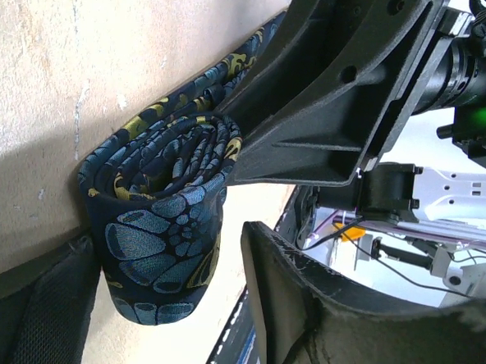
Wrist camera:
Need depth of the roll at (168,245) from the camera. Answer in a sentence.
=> The distance between the lens and the roll at (168,245) is 12.5 cm.
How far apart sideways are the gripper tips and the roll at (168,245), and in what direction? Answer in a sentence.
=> Measured sideways from the fingers, the position of the roll at (168,245) is 0.3 cm left.
